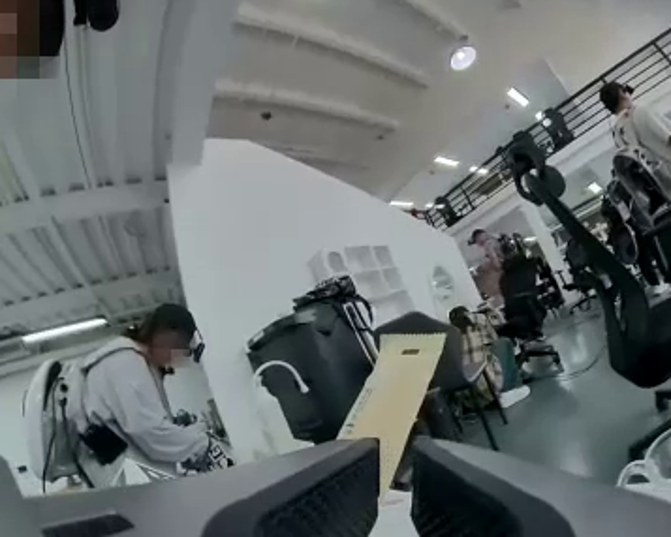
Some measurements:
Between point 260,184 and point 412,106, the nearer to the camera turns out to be point 260,184.
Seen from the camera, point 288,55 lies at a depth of 15.6 ft.
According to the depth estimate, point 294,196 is 11.0 ft from the camera.
